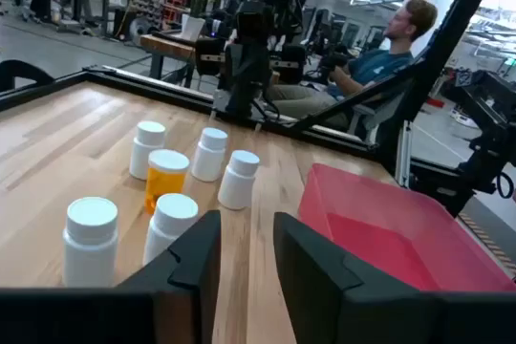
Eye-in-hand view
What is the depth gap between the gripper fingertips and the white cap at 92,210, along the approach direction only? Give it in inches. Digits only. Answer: 4.3
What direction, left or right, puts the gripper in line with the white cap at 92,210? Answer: left
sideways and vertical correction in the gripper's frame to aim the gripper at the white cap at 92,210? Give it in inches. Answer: 4.2 left, 1.9 down
